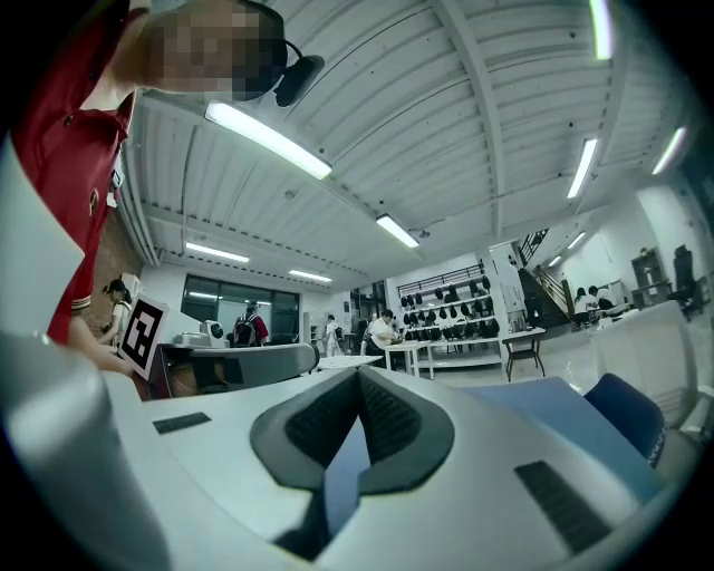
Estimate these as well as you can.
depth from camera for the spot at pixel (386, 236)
Somewhere near 3.45 m.
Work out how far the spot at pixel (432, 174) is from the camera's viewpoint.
Somewhere near 1.98 m.
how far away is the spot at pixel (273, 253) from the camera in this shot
Looks like 3.38 m.
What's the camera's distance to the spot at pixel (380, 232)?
Maybe 3.30 m.
